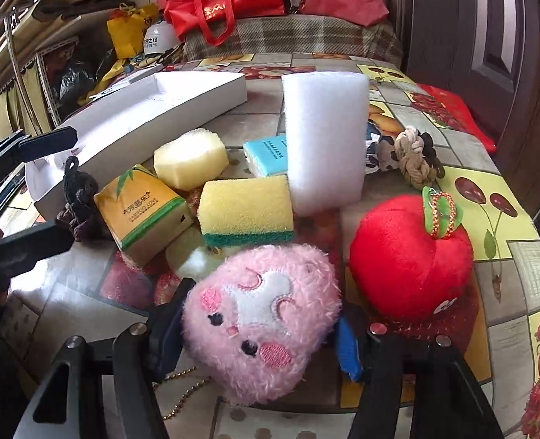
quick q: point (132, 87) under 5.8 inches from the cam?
no

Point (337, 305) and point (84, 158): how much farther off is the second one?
~6.0 inches

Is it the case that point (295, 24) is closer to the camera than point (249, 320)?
no

